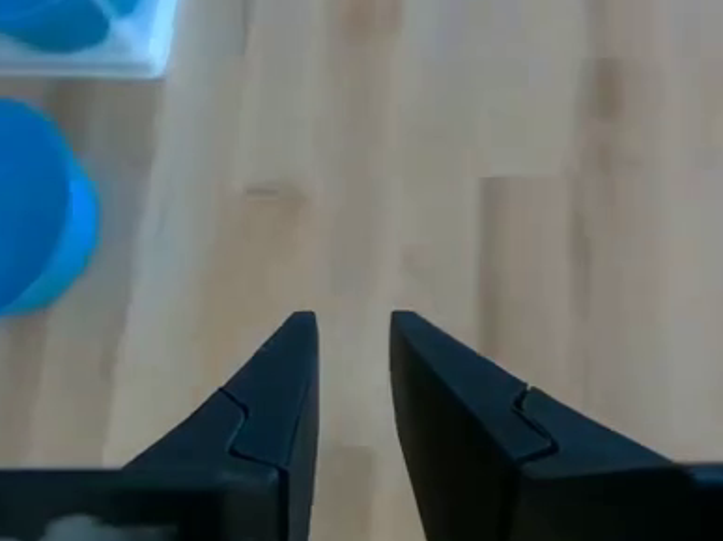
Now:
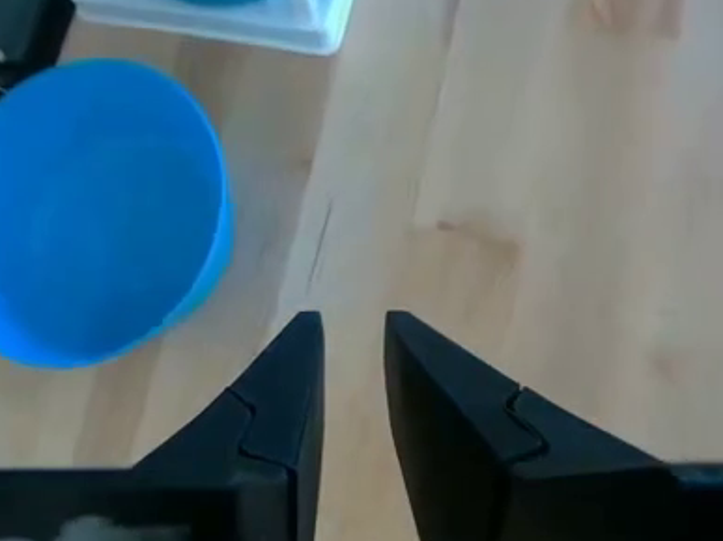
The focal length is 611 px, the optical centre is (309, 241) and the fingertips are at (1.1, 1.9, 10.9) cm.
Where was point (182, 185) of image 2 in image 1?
[50, 190]
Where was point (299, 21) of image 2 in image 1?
[130, 56]
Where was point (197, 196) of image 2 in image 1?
[58, 195]
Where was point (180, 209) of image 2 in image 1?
[52, 209]
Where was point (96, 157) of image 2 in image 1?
out of view
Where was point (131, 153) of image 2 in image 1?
[11, 171]
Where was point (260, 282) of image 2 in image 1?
[119, 256]
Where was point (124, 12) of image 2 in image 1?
out of view
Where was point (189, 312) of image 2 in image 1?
[64, 283]
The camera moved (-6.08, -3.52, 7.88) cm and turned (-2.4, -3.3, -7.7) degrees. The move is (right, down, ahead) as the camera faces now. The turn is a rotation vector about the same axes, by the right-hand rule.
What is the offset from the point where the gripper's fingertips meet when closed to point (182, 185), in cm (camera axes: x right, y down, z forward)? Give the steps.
In image 1: (50, 190)
Lens distortion: small
With the camera's turn undone = (50, 190) rotated by (2.4, 3.3, 7.7) degrees = (100, 134)
Disparity in x = 100 − 182 = -82 px
Pixels from centre = 100 − 309 = -209 px
Depth = (focal length × move right − pixels from centre × move ahead) ÷ disparity = (611 × (-6.08) − (-209) × 7.88) ÷ (-82) = (-3714.88 − (-1646.92)) ÷ (-82) = -2067.96 ÷ (-82) = 25.2 cm
Right of the camera = (x − centre x) × depth ÷ focal length = (182 − 309) × 25.2 ÷ 611 = -5.2 cm
Down from the camera = (y − centre y) × depth ÷ focal length = (185 − 241) × 25.2 ÷ 611 = -2.3 cm
From the fingertips = (right, down, depth) − fingertips = (-5.2, -2.3, 25.2) − (1.1, 1.9, 10.9) = (-6.3, -4.2, 14.3) cm
Is that point where the fingertips would close? no
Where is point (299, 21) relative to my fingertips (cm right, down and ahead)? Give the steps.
In image 1: (130, 56)
Lens distortion: small
With the camera's turn undone = (130, 56) rotated by (2.4, 3.3, 7.7) degrees = (193, 10)
Disparity in x = 193 − 299 = -106 px
Pixels from centre = 193 − 309 = -116 px
Depth = (focal length × move right − pixels from centre × move ahead) ÷ disparity = (611 × (-6.08) − (-116) × 7.88) ÷ (-106) = (-3714.88 − (-914.08)) ÷ (-106) = -2800.8 ÷ (-106) = 26.4 cm
Right of the camera = (x − centre x) × depth ÷ focal length = (299 − 309) × 26.4 ÷ 611 = -0.4 cm
Down from the camera = (y − centre y) × depth ÷ focal length = (21 − 241) × 26.4 ÷ 611 = -9.5 cm
From the fingertips = (right, down, depth) − fingertips = (-0.4, -9.5, 26.4) − (1.1, 1.9, 10.9) = (-1.5, -11.4, 15.5) cm
Is that point where the fingertips would close? no
